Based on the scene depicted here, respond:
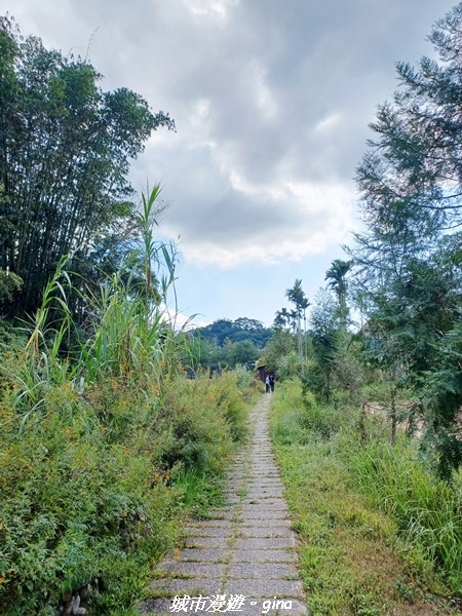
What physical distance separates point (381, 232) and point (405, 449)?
238 centimetres

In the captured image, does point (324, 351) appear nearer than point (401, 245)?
No

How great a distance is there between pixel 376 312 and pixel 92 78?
9945 mm

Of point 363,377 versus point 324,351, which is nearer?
point 363,377

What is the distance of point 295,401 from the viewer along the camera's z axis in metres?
9.33

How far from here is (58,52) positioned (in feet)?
28.3

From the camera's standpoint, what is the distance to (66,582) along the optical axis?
1301 millimetres

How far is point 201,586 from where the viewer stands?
6.28 ft

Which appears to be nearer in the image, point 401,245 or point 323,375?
point 401,245

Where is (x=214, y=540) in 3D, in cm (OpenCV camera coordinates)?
(-13, 182, 255)

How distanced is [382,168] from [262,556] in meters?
3.38

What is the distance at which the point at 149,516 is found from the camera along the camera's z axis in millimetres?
2115

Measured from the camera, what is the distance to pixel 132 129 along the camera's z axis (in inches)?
393

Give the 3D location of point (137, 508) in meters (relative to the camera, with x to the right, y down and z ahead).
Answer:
(-0.56, 1.19, 1.94)

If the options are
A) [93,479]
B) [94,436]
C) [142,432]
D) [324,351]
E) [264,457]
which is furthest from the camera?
[324,351]

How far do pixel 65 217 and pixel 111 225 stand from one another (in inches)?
55.8

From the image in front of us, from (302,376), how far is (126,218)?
289 inches

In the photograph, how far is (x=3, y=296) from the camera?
23.6 feet

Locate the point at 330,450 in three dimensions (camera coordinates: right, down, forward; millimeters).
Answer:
(1430, 2053, 4711)

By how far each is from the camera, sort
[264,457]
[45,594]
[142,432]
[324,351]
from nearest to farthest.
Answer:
1. [45,594]
2. [142,432]
3. [264,457]
4. [324,351]

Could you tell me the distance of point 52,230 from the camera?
29.8 ft

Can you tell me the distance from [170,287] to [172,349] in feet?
2.09

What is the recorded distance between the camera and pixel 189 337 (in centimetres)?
382
